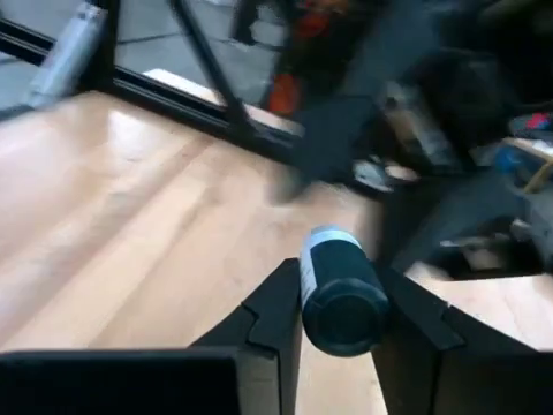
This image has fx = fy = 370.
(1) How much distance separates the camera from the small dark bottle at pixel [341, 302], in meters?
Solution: 0.078
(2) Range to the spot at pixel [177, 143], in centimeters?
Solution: 48.2
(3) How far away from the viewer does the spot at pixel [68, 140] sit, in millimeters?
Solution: 410
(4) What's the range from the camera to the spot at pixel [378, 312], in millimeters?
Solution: 78
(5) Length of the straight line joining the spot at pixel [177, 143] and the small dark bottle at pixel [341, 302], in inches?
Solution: 17.3
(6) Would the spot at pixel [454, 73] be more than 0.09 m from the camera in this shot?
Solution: yes
